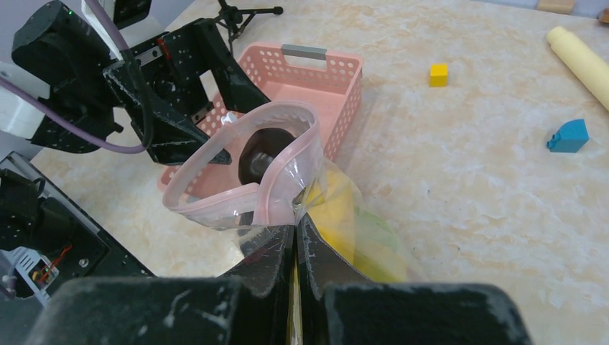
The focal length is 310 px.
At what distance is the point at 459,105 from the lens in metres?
0.477

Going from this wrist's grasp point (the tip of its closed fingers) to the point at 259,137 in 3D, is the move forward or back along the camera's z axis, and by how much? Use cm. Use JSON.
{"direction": "forward", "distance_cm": 9.7}

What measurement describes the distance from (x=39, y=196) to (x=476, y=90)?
790 mm

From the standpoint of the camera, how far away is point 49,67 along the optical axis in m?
0.293

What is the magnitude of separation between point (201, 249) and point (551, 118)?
0.538 m

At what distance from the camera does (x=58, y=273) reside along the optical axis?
19.19 inches

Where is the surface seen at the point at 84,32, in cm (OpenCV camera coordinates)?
(-21.0, -13.5, 29.3)

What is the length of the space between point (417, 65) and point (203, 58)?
1.214 feet

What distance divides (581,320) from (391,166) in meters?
0.266

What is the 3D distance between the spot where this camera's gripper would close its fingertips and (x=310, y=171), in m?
0.036

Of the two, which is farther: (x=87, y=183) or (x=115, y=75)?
(x=87, y=183)

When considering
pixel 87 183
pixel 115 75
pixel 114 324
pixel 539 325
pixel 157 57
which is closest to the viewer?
pixel 114 324

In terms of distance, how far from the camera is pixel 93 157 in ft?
2.000

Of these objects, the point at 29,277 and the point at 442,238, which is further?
the point at 29,277

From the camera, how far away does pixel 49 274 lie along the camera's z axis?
493 millimetres

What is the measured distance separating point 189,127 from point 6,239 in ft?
1.187

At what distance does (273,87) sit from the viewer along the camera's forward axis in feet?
1.911

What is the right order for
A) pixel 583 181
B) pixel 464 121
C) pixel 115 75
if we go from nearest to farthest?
pixel 115 75
pixel 583 181
pixel 464 121

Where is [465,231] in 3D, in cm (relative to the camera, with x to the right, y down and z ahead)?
(20.3, 7.1, 38.9)

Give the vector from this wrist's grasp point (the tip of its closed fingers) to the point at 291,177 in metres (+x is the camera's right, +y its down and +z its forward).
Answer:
(-0.003, -0.019, 0.019)

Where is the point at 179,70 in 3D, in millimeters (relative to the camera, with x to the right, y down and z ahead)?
(-124, -103, 306)

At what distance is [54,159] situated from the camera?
2.076 feet

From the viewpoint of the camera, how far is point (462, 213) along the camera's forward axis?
0.399 m

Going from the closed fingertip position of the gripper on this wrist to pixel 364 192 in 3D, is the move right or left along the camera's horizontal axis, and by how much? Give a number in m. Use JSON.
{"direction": "right", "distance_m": 0.089}

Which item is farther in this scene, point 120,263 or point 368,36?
point 368,36

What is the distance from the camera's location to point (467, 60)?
0.513m

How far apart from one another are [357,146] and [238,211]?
338 millimetres
